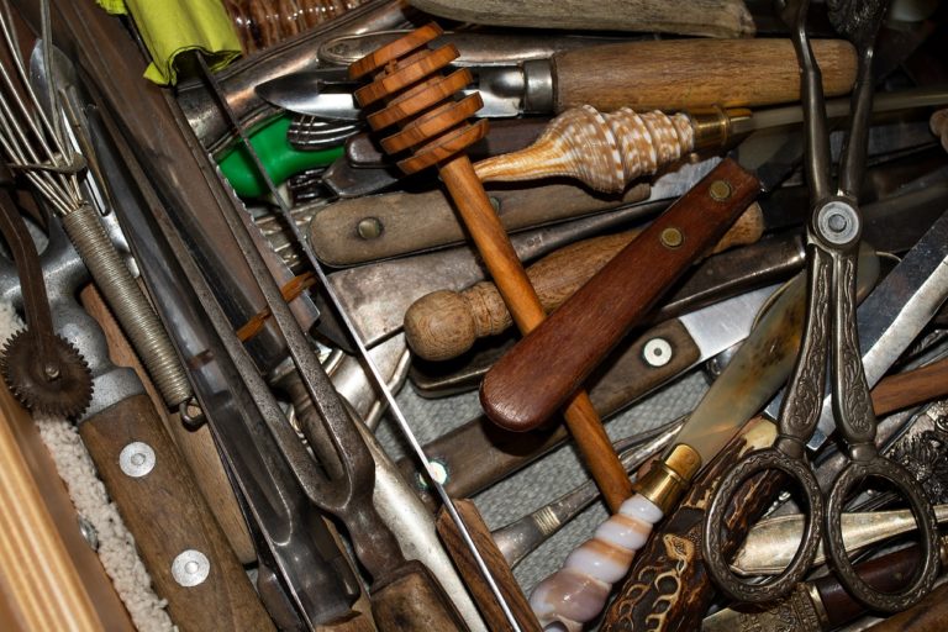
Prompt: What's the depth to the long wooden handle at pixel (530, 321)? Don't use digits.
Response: seventeen inches

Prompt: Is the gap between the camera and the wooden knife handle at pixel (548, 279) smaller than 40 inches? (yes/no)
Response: yes

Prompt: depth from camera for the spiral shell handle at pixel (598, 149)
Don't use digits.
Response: seventeen inches

